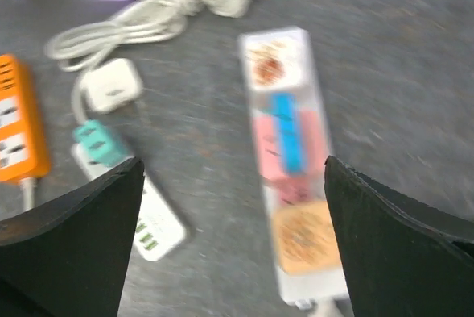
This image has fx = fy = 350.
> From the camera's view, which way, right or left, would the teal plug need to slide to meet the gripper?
Right
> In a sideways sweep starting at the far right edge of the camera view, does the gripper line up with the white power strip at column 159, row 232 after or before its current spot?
After
